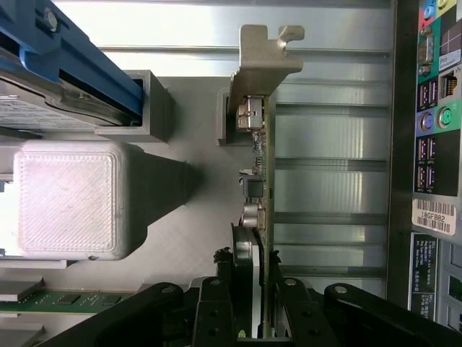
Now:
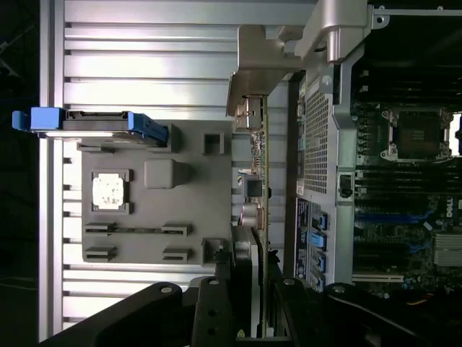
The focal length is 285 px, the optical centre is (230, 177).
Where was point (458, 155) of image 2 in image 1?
out of view
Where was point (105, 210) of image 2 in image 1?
[18, 258]
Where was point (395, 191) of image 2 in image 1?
out of view
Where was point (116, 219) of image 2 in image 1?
[46, 274]
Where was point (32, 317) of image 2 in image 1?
out of view
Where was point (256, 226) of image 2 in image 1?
on the gripper
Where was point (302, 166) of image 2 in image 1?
[442, 169]
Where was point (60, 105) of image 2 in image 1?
out of view
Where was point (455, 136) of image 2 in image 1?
out of view
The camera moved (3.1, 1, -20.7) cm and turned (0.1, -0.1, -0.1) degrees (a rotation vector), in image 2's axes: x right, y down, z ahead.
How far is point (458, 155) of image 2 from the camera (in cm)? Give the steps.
In image 1: out of view, so can't triangulate
Depth by eye ≈ 37.7 cm
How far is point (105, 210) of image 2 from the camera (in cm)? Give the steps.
In image 1: (18, 258)
Lens distortion: small
Without the rotation = (18, 258) rotated by (-0.1, 0.1, 0.1) degrees = (19, 258)
Parallax in x = 19 − 105 = -86 px
Pixels from centre = 19 − 230 = -211 px
Depth = (focal length × move right − pixels from centre × move ahead) / parallax = (285 × 3.1 − (-211) × (-20.7)) / (-86) = (883.5 − 4367.7) / (-86) = -3484.2 / (-86) = 40.5 cm
